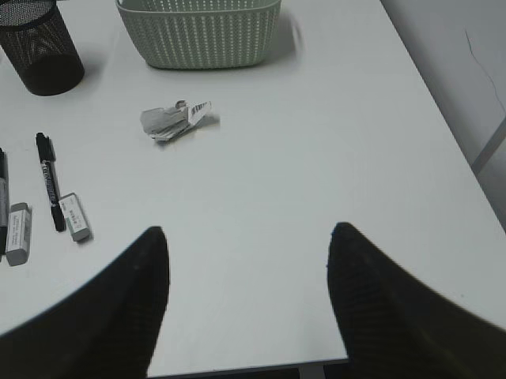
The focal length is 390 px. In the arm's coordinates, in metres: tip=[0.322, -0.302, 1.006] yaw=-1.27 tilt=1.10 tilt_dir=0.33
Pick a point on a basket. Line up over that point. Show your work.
Basket: pixel (198, 32)
Where the gripper would land: below the image
Gap right in the image ≈ -0.060 m
Gap up in the image ≈ 0.347 m
Image right, in the arm's axes = (cos(yaw), sin(yaw)) = (cos(-1.27), sin(-1.27)) = (0.296, -0.955)
Image up, in the arm's axes = (-sin(yaw), cos(yaw)) = (0.955, 0.296)
Move = gap right * image right + gap up * image up = -0.060 * (0.296, -0.955) + 0.347 * (0.955, 0.296) = (0.314, 0.160) m
New position = tip + move = (0.322, -0.302) + (0.314, 0.160) = (0.636, -0.142) m
Distance to move = sqrt(0.314^2 + 0.160^2) = 0.352 m
Lined up before the move (within 0.02 m)? 0.352 >= 0.02, so no
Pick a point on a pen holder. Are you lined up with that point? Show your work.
Pen holder: pixel (39, 47)
Where the gripper would land: below the image
Gap right in the image ≈ -0.231 m
Gap up in the image ≈ 0.327 m
Image right, in the arm's axes = (cos(yaw), sin(yaw)) = (cos(-1.27), sin(-1.27)) = (0.296, -0.955)
Image up, in the arm's axes = (-sin(yaw), cos(yaw)) = (0.955, 0.296)
Move = gap right * image right + gap up * image up = -0.231 * (0.296, -0.955) + 0.327 * (0.955, 0.296) = (0.244, 0.317) m
New position = tip + move = (0.322, -0.302) + (0.244, 0.317) = (0.566, 0.015) m
Distance to move = sqrt(0.244^2 + 0.317^2) = 0.400 m
Lined up (within 0.02 m)? 0.400 >= 0.02, so no
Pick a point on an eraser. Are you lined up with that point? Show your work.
Eraser: pixel (75, 217)
Where the gripper would land: below the image
Gap right in the image ≈ -0.170 m
Gap up in the image ≈ 0.144 m
Image right, in the arm's axes = (cos(yaw), sin(yaw)) = (cos(-1.27), sin(-1.27)) = (0.296, -0.955)
Image up, in the arm's axes = (-sin(yaw), cos(yaw)) = (0.955, 0.296)
Move = gap right * image right + gap up * image up = -0.170 * (0.296, -0.955) + 0.144 * (0.955, 0.296) = (0.087, 0.205) m
New position = tip + move = (0.322, -0.302) + (0.087, 0.205) = (0.409, -0.097) m
Distance to move = sqrt(0.087^2 + 0.205^2) = 0.223 m
Lined up (within 0.02 m)? 0.223 >= 0.02, so no
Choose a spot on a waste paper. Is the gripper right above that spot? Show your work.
Waste paper: pixel (175, 120)
Where the gripper would land: below the image
Gap right in the image ≈ -0.089 m
Gap up in the image ≈ 0.258 m
Image right, in the arm's axes = (cos(yaw), sin(yaw)) = (cos(-1.27), sin(-1.27)) = (0.296, -0.955)
Image up, in the arm's axes = (-sin(yaw), cos(yaw)) = (0.955, 0.296)
Move = gap right * image right + gap up * image up = -0.089 * (0.296, -0.955) + 0.258 * (0.955, 0.296) = (0.220, 0.161) m
New position = tip + move = (0.322, -0.302) + (0.220, 0.161) = (0.542, -0.141) m
Distance to move = sqrt(0.220^2 + 0.161^2) = 0.273 m
Lined up (within 0.02 m)? 0.273 >= 0.02, so no
